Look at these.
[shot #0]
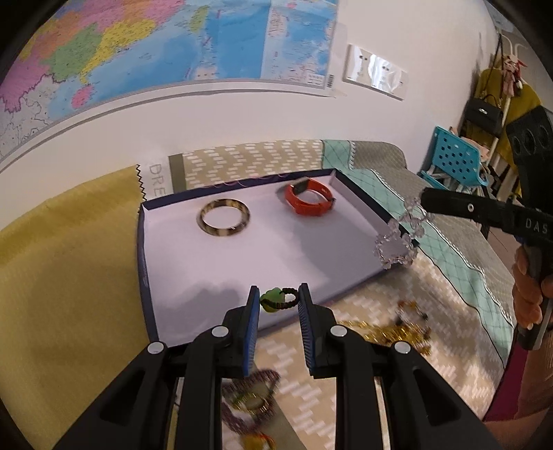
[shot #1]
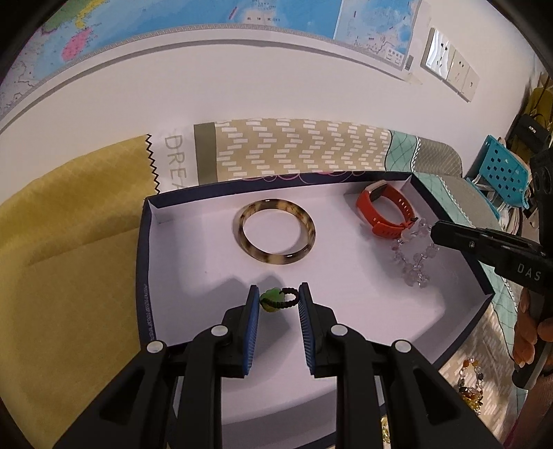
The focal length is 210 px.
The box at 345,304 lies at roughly 142 millimeters from the camera.
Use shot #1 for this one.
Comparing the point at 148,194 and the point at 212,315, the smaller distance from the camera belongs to the point at 212,315.
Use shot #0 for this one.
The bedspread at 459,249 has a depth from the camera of 274 millimeters.
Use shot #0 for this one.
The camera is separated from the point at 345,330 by 77 millimeters.
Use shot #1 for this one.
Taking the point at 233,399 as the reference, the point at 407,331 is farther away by 38 millimeters.
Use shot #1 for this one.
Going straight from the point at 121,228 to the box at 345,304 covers 201 millimeters.
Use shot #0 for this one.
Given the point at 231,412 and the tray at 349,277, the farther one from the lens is the tray at 349,277.
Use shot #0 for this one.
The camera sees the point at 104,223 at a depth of 227 millimeters.
